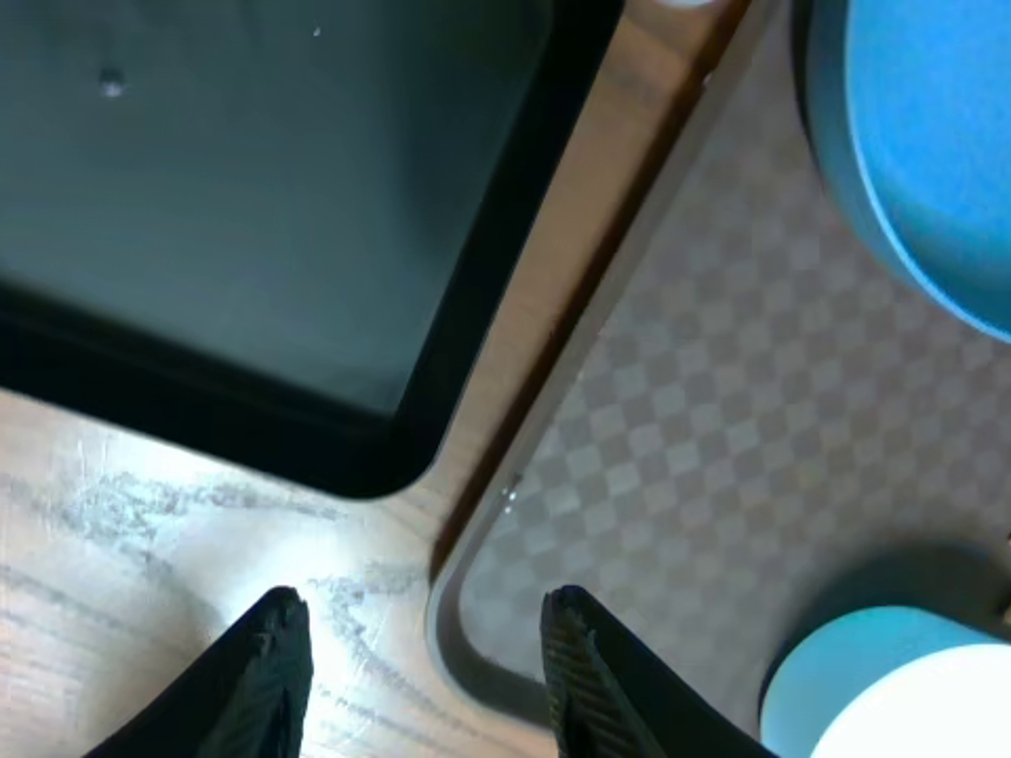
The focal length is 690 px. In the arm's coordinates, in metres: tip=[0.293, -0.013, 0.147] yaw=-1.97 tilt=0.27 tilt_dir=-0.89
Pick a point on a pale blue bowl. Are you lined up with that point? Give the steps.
Pale blue bowl: pixel (946, 76)
Going straight down, the gripper lands at: (363, 378)
Error right in the image ≈ 0.206 m
Error up in the image ≈ 0.109 m
Image right, in the arm's axes = (cos(yaw), sin(yaw)) = (cos(-1.97), sin(-1.97)) = (-0.389, -0.921)
Image up, in the arm's axes = (-sin(yaw), cos(yaw)) = (0.921, -0.389)
Move = error right × image right + error up × image up = 0.206 × (-0.389, -0.921) + 0.109 × (0.921, -0.389) = (0.020, -0.232) m
New position = tip + move = (0.293, -0.013) + (0.020, -0.232) = (0.313, -0.245) m
Length of the move = √(0.020² + (-0.232)²) = 0.233 m
Lined up (within 0.02 m)? 0.233 ≥ 0.02, so no
